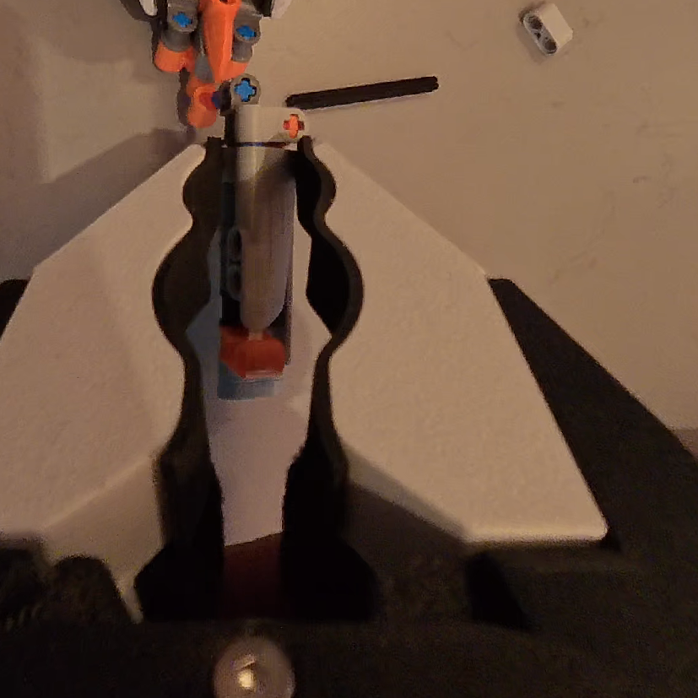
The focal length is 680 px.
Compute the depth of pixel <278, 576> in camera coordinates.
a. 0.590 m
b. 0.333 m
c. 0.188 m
c
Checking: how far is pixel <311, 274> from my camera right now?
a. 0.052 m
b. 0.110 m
b
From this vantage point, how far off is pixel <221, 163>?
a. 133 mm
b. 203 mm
a
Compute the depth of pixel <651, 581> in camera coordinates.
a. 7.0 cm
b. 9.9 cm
a
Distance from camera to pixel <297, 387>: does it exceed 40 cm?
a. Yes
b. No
b
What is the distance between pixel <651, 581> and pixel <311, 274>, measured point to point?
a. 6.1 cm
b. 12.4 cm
a
